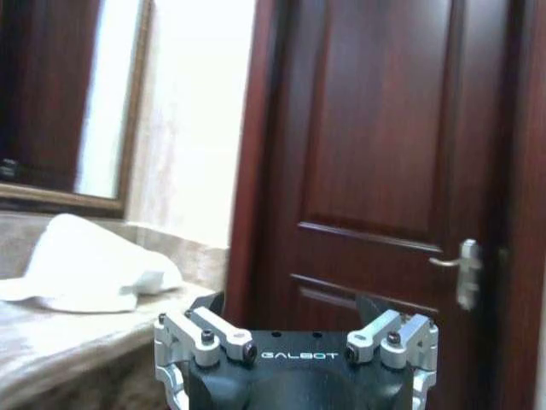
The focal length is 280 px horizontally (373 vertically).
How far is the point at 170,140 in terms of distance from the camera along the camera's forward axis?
1.039 meters

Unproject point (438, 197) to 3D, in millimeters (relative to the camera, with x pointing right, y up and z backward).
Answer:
(484, 21, -834)

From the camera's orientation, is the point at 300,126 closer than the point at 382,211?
No

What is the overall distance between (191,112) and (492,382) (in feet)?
3.582

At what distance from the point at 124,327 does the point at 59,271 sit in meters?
0.194

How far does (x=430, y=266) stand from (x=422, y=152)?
0.260 meters

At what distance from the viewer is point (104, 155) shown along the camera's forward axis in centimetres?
110.7

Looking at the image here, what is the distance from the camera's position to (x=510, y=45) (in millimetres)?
791

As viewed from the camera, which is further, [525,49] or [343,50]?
[343,50]

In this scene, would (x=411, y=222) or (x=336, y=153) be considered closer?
(x=411, y=222)

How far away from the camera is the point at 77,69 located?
1342mm

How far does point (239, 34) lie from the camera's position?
0.989 meters

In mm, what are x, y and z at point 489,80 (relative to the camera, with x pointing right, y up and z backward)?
(621, 277, -813)

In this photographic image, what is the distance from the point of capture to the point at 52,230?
26.89 inches

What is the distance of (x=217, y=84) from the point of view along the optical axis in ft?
3.273

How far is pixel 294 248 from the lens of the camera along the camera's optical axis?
0.962 m

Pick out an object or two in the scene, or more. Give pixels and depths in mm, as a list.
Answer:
- towel (89, 273): 622 mm

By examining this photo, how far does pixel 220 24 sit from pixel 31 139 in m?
1.178
